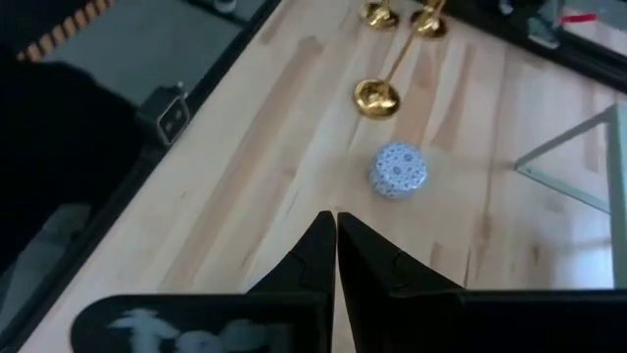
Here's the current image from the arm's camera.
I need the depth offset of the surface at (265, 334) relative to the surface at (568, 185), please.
I'd say -39.4 centimetres.
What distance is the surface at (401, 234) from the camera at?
Maybe 35.8 centimetres.
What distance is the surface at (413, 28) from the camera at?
Approximately 50.9 centimetres.
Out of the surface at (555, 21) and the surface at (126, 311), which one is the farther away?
Farther: the surface at (555, 21)
